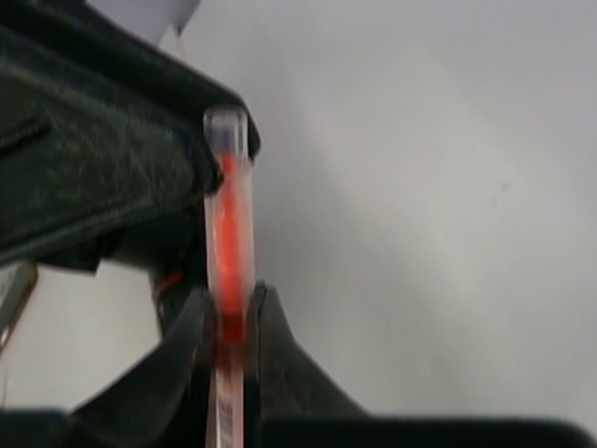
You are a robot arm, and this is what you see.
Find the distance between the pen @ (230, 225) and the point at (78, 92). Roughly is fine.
0.04 metres

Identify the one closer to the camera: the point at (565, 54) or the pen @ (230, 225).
the pen @ (230, 225)

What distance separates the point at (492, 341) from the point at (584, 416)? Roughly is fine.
0.05 metres

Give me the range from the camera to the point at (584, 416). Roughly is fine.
0.21 metres

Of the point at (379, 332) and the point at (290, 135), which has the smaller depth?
the point at (379, 332)

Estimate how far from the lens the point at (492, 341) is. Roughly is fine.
0.25 metres

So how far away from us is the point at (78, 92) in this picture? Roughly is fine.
0.11 metres

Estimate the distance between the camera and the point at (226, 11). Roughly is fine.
0.55 metres

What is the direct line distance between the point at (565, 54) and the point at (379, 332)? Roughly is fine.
0.15 metres

